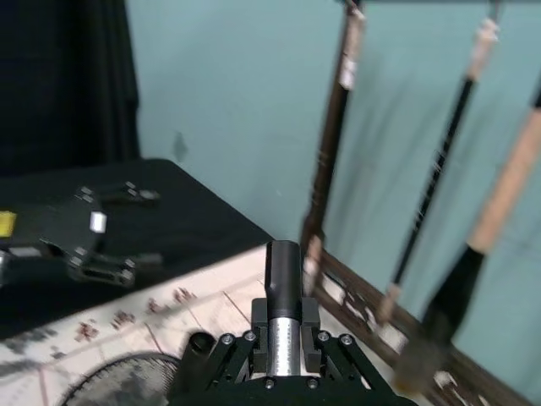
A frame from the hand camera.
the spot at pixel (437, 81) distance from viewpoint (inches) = 15.7
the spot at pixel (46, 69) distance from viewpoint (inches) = 35.1
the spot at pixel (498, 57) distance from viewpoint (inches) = 13.5
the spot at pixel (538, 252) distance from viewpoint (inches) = 13.1
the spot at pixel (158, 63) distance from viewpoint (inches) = 36.8
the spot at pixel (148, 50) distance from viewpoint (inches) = 37.8
